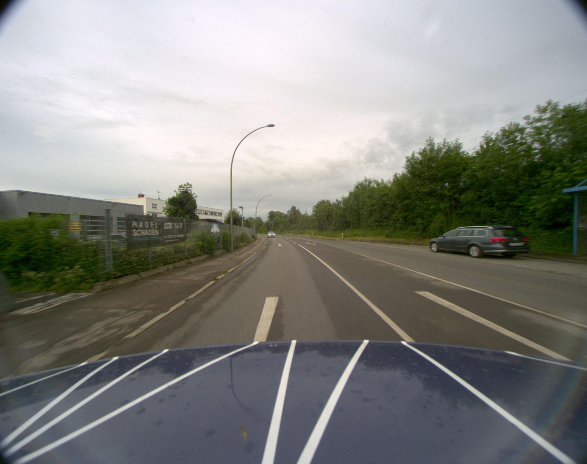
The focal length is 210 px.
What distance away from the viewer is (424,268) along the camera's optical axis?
28.0ft

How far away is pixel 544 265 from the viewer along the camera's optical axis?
839 centimetres

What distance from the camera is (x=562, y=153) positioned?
10.1 metres

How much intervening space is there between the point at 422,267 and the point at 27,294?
12.6 metres

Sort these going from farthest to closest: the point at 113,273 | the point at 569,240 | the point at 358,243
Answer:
the point at 358,243, the point at 569,240, the point at 113,273

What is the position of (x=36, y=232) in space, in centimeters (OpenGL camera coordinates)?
(-695, -2, -582)

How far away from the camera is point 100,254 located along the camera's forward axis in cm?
572

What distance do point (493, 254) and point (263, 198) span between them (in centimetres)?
4255

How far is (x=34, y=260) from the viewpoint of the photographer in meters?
5.80

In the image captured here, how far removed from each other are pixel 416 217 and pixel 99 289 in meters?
24.0

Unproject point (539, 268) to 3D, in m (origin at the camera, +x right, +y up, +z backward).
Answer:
(9.00, -1.35, -7.74)

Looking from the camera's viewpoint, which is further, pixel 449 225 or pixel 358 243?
pixel 358 243

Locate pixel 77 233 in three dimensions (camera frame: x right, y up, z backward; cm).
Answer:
(-560, -5, -558)

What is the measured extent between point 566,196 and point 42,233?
21.1m

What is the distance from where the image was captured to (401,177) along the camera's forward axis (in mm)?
21608

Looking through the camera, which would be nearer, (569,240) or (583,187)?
(583,187)

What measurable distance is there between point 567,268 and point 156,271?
15.0m

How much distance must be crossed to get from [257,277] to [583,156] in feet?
58.1

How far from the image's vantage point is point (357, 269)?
8884 mm

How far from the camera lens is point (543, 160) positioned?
35.8 ft

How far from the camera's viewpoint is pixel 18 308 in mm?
4532

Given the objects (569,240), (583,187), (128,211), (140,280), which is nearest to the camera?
(140,280)

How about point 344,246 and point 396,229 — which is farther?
point 396,229
